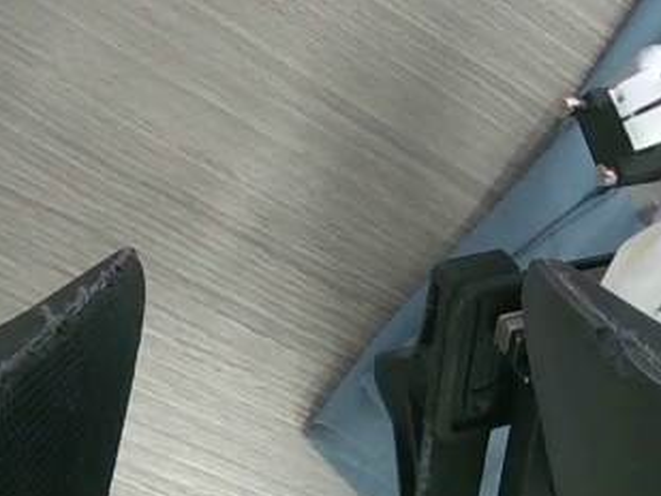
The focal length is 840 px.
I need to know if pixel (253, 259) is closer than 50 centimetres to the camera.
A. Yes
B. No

A

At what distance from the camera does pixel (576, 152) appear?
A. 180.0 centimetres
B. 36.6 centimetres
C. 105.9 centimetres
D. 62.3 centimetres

B

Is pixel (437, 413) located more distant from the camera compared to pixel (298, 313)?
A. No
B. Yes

A

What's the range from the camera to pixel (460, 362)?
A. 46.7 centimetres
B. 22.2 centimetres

B

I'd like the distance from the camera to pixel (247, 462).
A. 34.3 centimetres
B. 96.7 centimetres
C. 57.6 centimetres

A

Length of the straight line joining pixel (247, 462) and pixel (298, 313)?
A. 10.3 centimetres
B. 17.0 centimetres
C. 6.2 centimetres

C

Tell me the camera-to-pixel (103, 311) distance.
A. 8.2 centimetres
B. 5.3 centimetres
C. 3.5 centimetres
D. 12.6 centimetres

D

